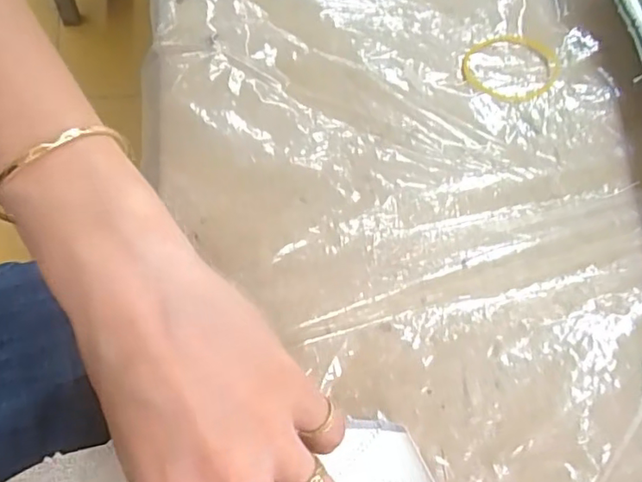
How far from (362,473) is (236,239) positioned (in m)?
0.12

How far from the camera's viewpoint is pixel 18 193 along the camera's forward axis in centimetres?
19.5

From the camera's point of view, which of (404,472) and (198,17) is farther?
(198,17)

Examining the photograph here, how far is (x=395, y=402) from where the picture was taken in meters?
0.26

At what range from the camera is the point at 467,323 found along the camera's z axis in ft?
0.88

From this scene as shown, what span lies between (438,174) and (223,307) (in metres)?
0.14

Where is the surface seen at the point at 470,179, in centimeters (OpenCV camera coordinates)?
(7.5, -3.1, 28.8)

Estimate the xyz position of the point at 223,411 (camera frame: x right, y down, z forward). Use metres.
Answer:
(-0.031, 0.054, 0.182)

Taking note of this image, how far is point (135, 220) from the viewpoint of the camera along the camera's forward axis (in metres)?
0.20

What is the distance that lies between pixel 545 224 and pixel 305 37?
157mm

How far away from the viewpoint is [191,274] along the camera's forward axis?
0.20m

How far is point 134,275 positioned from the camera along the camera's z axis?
0.19 m

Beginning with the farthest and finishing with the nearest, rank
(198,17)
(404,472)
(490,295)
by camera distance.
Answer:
(198,17) > (490,295) > (404,472)

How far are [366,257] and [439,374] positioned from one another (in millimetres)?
63

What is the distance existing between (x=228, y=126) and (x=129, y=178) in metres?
0.09

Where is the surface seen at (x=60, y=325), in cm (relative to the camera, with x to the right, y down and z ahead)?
(-17.5, 5.7, 38.8)

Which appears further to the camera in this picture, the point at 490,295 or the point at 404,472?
the point at 490,295

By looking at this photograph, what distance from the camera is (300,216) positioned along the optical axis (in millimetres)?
279

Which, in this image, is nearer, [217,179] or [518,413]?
[518,413]

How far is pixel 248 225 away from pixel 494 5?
18.1 cm

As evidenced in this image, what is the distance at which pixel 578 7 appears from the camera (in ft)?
1.01

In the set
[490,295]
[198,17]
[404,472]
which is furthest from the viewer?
[198,17]

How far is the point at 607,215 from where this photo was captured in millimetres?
284
